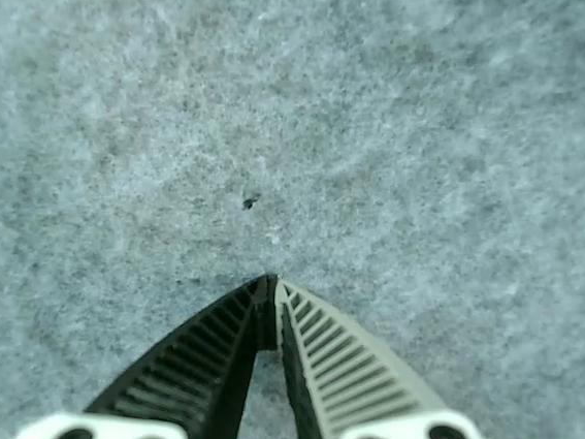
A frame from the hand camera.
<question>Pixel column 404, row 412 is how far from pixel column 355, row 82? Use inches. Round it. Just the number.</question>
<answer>3</answer>
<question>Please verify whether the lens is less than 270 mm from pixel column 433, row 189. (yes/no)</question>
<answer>Yes.</answer>
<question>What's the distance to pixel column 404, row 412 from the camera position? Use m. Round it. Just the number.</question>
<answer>0.08</answer>
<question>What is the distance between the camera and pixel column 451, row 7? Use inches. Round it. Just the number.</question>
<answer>5</answer>
